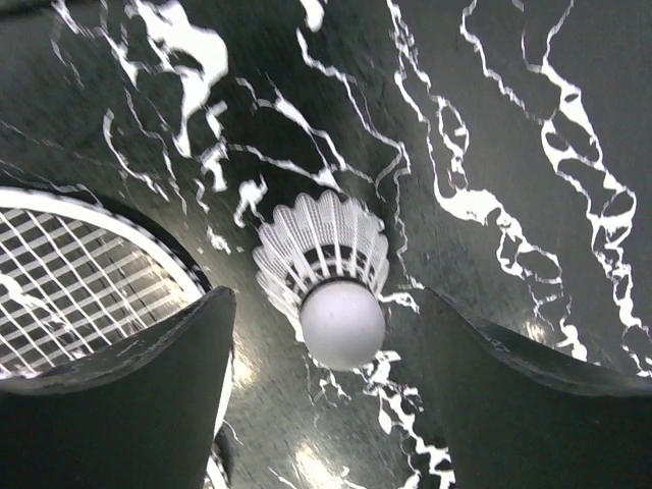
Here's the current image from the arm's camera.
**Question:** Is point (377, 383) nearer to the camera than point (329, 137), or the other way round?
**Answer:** Point (329, 137)

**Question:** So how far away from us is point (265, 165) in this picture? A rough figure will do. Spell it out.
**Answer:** Seventeen centimetres

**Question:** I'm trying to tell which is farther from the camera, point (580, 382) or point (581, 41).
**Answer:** Point (581, 41)

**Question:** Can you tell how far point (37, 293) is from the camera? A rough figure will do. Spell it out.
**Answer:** Eighteen centimetres

